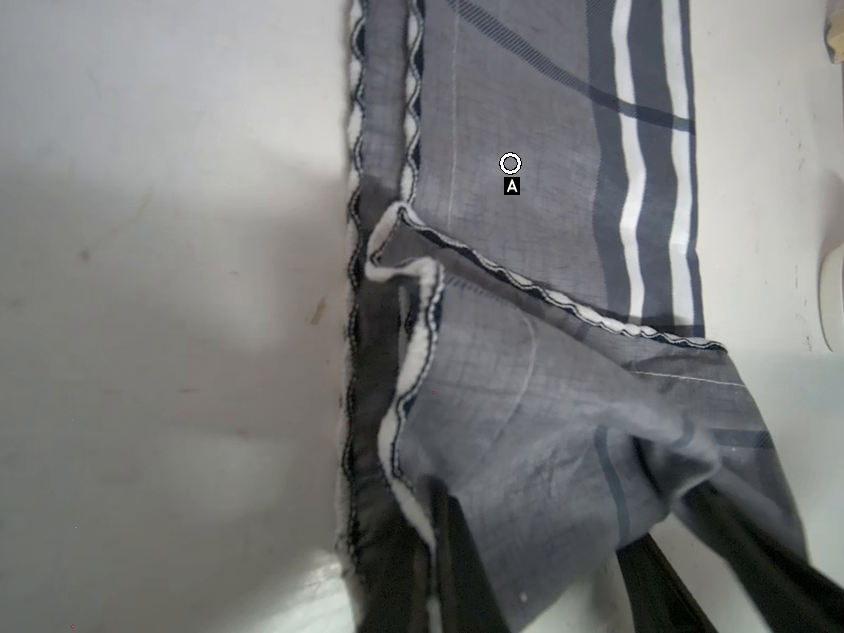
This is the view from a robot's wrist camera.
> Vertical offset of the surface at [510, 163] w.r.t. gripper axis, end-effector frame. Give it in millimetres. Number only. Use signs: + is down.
-74
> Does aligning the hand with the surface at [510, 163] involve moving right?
Yes.
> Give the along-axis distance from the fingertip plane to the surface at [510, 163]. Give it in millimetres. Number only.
74
